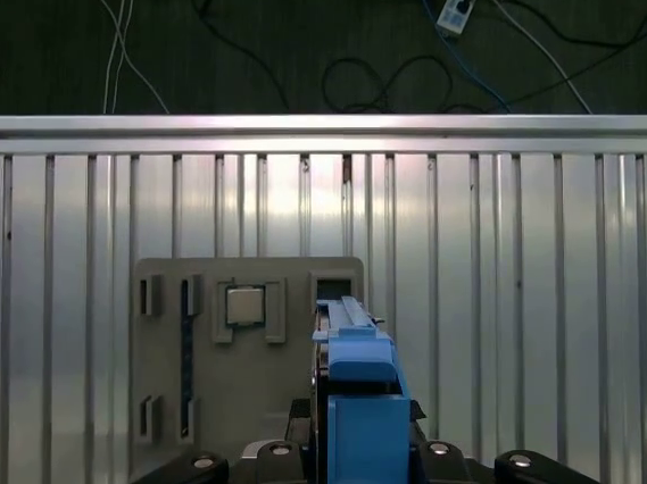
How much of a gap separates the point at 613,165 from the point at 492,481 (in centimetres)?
41.2

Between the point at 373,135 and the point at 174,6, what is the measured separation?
1.13 m

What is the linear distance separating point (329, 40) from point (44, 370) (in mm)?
1137

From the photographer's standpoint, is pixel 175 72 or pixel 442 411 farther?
pixel 175 72

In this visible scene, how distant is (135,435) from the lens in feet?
1.26

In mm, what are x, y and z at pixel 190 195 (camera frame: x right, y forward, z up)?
(-124, 422, 43)

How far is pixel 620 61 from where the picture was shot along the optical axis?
4.245 feet

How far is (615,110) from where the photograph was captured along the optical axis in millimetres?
1289

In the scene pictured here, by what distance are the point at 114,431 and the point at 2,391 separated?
4.38 inches

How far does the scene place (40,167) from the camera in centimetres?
42.1

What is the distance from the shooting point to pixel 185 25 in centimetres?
127.8

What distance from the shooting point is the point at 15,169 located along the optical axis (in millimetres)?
421

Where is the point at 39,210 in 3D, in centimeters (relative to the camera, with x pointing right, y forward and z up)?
(-26.7, 42.0, 2.9)

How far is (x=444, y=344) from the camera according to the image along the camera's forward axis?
1.374 feet

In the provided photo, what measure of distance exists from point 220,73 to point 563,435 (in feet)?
3.93

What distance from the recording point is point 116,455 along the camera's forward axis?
1.350 ft

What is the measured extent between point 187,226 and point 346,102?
3.126ft

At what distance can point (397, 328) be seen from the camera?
0.42 metres

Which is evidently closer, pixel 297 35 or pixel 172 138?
pixel 172 138

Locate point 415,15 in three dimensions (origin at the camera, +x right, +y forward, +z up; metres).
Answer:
(0.262, 1.279, 0.644)
